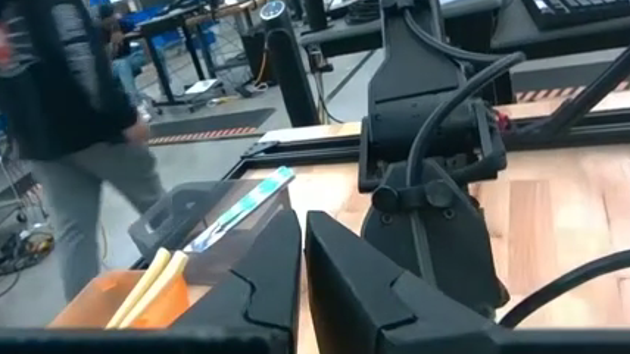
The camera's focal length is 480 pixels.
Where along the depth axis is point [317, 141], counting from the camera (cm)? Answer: It's roughly 90.0 centimetres from the lens.
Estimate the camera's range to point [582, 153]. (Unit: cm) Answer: Roughly 67.5 centimetres.
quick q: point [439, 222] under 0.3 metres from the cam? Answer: Yes.
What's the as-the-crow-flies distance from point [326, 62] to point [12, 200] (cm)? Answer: Roughly 355.0 centimetres.
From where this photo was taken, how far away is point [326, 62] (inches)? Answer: About 50.3 inches from the camera.
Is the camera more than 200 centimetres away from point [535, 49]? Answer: No.
